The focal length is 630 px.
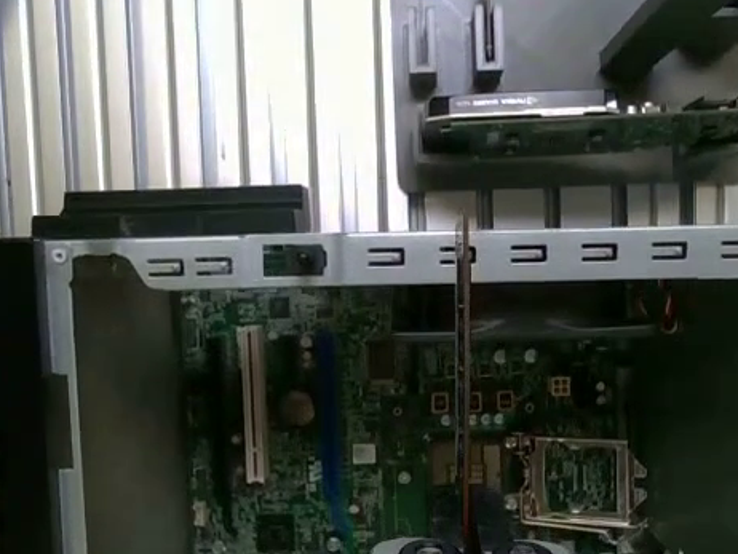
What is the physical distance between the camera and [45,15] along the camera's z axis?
378mm

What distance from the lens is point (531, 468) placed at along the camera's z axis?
34.4cm

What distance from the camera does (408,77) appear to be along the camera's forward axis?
0.358 meters

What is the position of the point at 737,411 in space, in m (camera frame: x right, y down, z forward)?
(0.141, 0.051, 0.228)

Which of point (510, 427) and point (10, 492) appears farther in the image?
point (510, 427)

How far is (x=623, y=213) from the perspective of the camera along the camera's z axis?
1.174ft

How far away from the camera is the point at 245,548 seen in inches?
14.25

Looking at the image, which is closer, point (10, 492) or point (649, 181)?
point (10, 492)

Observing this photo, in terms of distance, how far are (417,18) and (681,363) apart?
0.742ft

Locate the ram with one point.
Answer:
(460, 355)

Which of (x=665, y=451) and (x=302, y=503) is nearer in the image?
(x=665, y=451)

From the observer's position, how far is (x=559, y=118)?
282 mm

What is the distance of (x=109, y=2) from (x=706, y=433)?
384 mm

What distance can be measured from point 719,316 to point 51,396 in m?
0.246

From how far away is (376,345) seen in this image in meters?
0.356

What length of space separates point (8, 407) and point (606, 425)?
0.289m

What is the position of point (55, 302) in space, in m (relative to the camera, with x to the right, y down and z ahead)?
(-0.101, 0.009, 0.211)

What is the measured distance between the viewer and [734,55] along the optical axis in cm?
34.6
